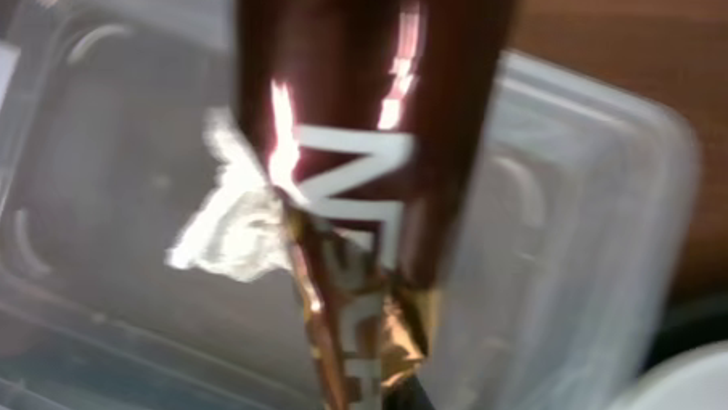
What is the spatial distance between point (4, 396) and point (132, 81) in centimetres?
19.7

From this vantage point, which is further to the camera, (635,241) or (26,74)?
(26,74)

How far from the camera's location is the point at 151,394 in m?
0.30

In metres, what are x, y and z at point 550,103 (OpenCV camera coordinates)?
(0.098, -0.053, 0.271)

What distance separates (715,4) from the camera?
264mm

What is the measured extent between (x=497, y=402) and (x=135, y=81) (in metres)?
0.27

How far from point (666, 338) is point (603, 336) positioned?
30 millimetres

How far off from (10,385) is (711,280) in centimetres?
39.2

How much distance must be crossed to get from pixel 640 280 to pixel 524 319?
6.3 centimetres

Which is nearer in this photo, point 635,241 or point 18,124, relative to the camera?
point 635,241

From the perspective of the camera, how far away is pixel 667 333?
0.26 meters

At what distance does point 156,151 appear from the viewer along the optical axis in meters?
0.30

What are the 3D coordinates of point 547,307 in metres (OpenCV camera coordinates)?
(0.096, 0.054, 0.270)

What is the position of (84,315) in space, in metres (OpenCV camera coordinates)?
(-0.159, 0.063, 0.301)

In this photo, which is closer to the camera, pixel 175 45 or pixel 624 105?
pixel 624 105

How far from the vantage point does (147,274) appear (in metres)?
0.30

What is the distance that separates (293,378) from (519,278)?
0.13 m

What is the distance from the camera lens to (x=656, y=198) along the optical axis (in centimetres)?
26.6

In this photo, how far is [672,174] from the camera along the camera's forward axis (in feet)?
0.87

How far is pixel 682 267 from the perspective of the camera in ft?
0.86

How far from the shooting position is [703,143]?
26.4 centimetres
